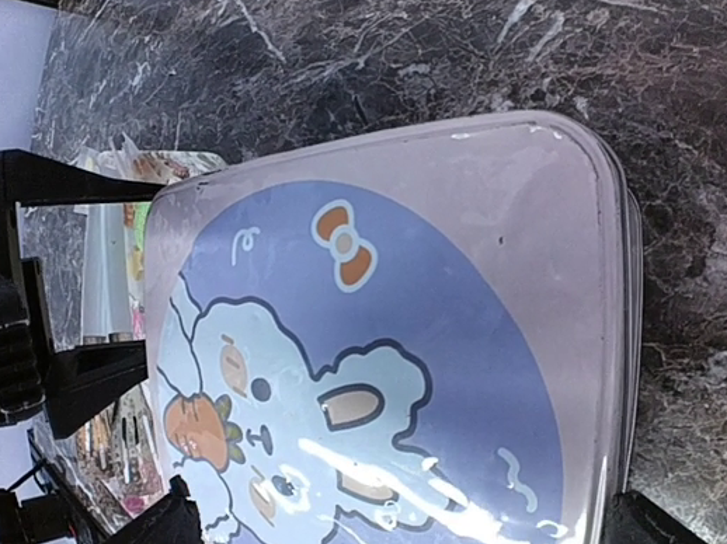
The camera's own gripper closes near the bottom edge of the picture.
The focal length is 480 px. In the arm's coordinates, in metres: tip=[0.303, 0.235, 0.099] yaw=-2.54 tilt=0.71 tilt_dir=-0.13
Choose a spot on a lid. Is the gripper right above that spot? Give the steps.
Lid: at (390, 316)
Going straight down, the gripper lands at: (451, 490)
Error right in the image ≈ -0.016 m
Error up in the image ≈ 0.044 m
Image right, in the arm's axes = (cos(yaw), sin(yaw)) = (cos(-2.54), sin(-2.54)) = (-0.824, -0.566)
Image up, in the arm's axes = (-sin(yaw), cos(yaw)) = (0.566, -0.824)
Move = error right × image right + error up × image up = -0.016 × (-0.824, -0.566) + 0.044 × (0.566, -0.824) = (0.038, -0.027) m
Target = tip + move = (0.303, 0.235) + (0.038, -0.027) = (0.341, 0.208) m
Length of the move = √(0.038² + (-0.027)²) = 0.047 m
Lined up (within 0.02 m)? 0.047 ≥ 0.02, so no
